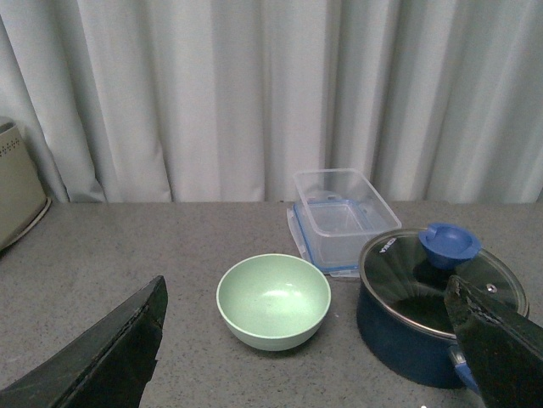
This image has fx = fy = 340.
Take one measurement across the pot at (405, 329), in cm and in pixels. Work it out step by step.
Actual size ≈ 13.3 cm
Edges: (387, 365), (457, 265)
Apparent size = sqrt((457 - 387)^2 + (365 - 265)^2) = 122 px
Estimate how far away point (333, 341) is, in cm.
40.4
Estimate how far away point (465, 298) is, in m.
0.09
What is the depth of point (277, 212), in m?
0.66
